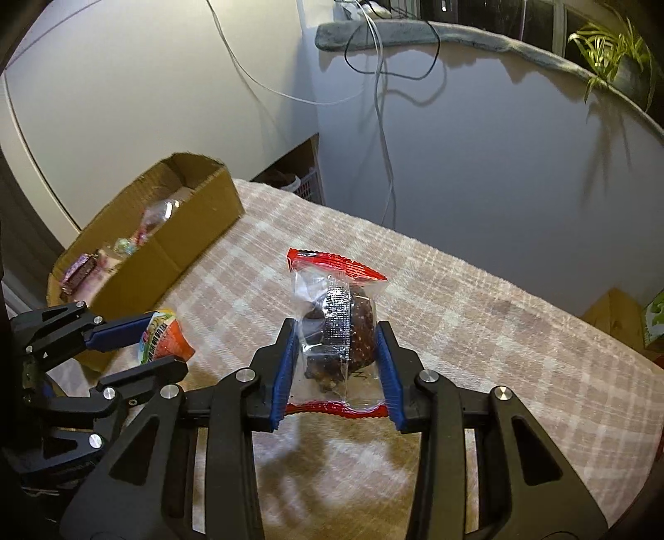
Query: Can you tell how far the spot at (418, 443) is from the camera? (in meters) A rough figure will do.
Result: The spot at (418, 443) sits about 0.13 meters away.
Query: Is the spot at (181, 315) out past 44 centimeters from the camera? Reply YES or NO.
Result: NO
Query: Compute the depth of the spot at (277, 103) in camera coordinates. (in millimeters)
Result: Roughly 511 millimeters.
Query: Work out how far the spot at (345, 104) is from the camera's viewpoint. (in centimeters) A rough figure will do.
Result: Close to 56 centimeters.
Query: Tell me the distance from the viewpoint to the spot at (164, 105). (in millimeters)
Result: It's about 302 millimeters away.
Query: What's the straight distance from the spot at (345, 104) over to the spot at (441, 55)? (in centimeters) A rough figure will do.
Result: ~28 centimeters
